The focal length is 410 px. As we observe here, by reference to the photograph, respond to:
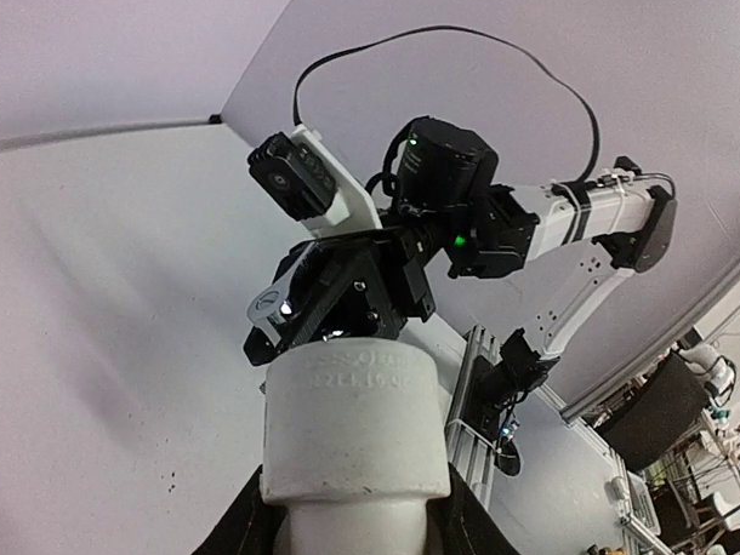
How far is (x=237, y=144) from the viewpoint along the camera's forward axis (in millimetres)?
801

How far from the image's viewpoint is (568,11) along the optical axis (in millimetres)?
577

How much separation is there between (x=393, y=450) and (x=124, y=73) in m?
0.71

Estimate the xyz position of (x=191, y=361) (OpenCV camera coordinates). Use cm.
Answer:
(-18.6, 8.9, 39.8)

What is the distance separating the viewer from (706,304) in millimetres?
643

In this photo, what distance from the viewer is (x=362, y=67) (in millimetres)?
742

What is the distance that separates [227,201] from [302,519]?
2.092ft

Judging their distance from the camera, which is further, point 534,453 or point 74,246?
point 534,453

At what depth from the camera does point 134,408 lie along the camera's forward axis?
319mm

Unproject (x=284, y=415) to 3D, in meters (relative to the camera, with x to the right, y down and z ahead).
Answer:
(-0.017, 0.028, 0.080)

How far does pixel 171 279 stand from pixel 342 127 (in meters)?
0.49

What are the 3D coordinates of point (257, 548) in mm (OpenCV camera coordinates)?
(-22, 54, 68)

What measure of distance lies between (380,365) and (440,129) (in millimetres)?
263

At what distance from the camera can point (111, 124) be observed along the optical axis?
0.59 m

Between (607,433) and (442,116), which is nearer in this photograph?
(442,116)

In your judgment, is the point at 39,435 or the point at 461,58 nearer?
the point at 39,435

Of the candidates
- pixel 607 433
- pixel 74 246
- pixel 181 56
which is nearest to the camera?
pixel 74 246

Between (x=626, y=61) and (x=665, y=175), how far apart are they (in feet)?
0.72

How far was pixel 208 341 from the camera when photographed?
43.0 centimetres

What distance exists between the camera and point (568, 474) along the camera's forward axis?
0.68 m

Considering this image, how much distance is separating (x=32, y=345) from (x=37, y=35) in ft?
1.30

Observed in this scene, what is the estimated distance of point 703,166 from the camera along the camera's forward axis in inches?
22.96

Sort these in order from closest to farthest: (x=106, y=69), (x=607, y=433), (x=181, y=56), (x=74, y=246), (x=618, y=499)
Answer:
1. (x=74, y=246)
2. (x=106, y=69)
3. (x=181, y=56)
4. (x=618, y=499)
5. (x=607, y=433)
